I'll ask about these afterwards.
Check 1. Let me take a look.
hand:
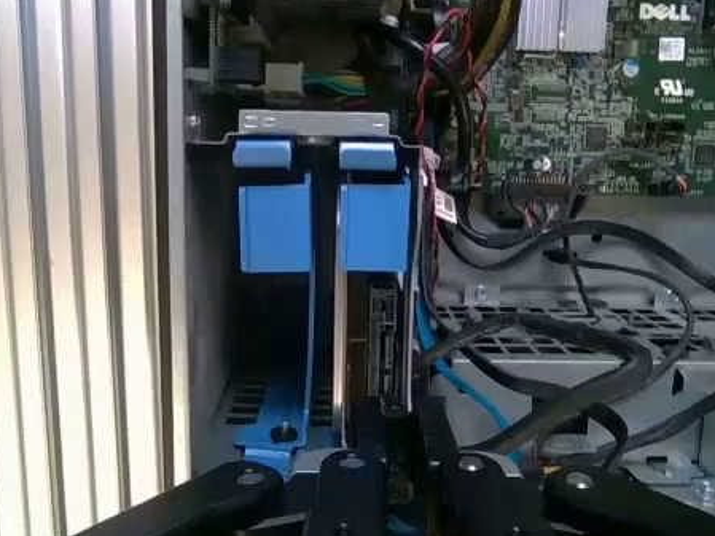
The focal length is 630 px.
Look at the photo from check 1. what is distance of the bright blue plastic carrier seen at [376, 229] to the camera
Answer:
Approximately 0.189 m.
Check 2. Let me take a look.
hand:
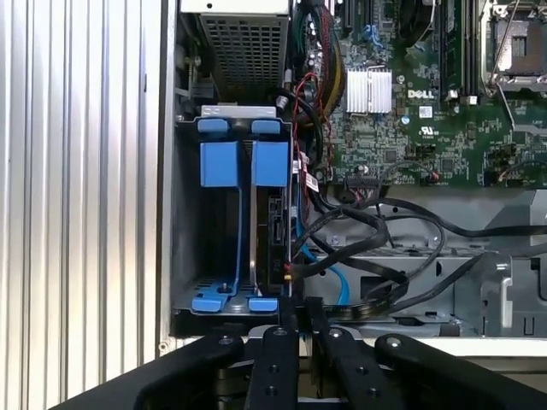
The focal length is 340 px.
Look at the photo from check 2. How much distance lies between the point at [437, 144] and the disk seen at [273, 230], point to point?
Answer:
Close to 0.229 m.
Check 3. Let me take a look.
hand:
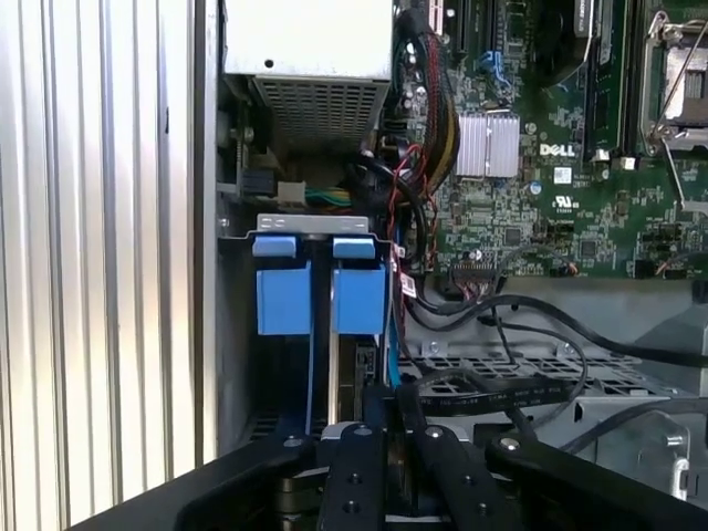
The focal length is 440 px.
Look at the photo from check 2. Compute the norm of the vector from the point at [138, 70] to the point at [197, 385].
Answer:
0.353 m
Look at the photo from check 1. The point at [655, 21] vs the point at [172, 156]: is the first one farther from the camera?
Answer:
yes
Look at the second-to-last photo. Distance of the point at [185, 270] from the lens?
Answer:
0.236 m, roughly.
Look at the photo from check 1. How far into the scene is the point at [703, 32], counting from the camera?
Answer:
The camera is 0.314 m from the point at [703, 32].
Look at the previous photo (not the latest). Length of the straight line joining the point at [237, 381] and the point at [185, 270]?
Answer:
Around 0.144 m, point to point.
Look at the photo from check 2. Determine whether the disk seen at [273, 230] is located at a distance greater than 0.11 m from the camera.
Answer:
yes
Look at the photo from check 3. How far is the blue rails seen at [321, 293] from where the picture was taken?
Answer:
Around 0.189 m.
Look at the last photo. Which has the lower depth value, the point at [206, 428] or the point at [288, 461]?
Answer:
I'd say the point at [288, 461].
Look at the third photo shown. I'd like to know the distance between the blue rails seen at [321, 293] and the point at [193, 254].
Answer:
Just about 0.177 m.
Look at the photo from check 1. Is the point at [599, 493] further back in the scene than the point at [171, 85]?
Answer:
no
